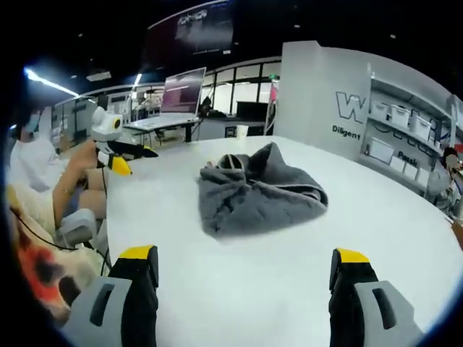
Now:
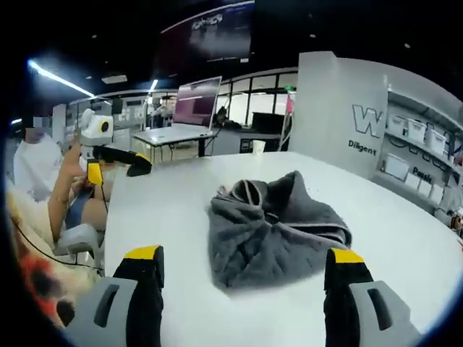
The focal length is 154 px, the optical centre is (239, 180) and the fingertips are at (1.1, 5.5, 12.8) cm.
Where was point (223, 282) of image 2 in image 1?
[213, 227]
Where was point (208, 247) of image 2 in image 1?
[199, 205]
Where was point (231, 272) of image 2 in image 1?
[218, 218]
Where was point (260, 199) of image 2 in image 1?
[242, 167]
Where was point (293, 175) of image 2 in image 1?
[270, 146]
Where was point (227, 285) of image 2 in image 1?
[216, 229]
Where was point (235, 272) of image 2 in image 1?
[222, 217]
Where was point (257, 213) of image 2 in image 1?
[239, 175]
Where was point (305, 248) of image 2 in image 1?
[282, 201]
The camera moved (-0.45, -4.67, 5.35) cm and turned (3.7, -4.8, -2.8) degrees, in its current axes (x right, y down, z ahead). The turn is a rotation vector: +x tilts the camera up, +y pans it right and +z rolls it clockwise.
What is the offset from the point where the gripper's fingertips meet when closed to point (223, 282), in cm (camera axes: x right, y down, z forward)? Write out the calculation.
Same point in image 1: (213, 227)
Lens distortion: too large to triangulate
Depth: about 16.3 cm
Right of the camera: about -2.0 cm
Down from the camera: about 13.0 cm
Offset = (right, down, depth) - fingertips = (-2.0, 13.0, 16.3) - (1.1, 5.5, 12.8) = (-3.1, 7.5, 3.5) cm
Between the fingers? no
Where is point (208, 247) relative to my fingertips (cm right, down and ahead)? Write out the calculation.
Same point in image 1: (199, 205)
Lens distortion: too large to triangulate
Depth: about 23.5 cm
Right of the camera: about -5.2 cm
Down from the camera: about 11.3 cm
Offset = (right, down, depth) - fingertips = (-5.2, 11.3, 23.5) - (1.1, 5.5, 12.8) = (-6.3, 5.8, 10.7) cm
Between the fingers? no
